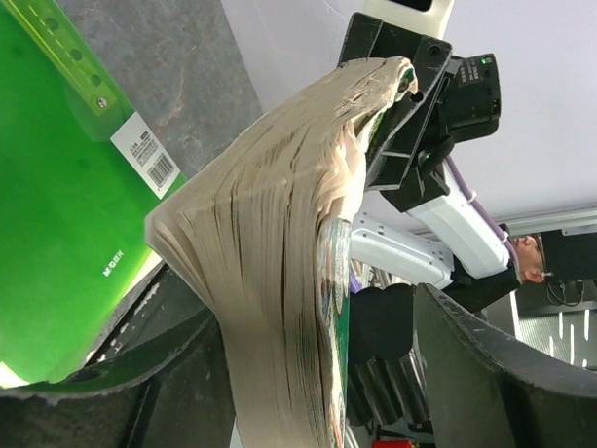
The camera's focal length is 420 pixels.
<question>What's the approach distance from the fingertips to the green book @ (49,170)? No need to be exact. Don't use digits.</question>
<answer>fifteen centimetres</answer>
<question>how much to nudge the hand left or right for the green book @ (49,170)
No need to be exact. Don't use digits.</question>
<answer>left: twenty-one centimetres</answer>
